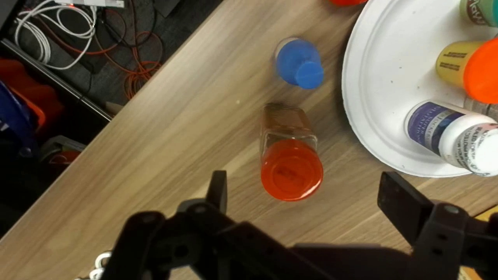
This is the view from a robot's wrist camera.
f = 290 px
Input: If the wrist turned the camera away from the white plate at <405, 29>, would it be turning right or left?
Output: Left.
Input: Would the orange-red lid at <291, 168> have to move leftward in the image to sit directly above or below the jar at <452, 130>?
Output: No.
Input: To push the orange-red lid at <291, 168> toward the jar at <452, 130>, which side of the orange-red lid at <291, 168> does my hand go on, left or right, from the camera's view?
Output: Left.
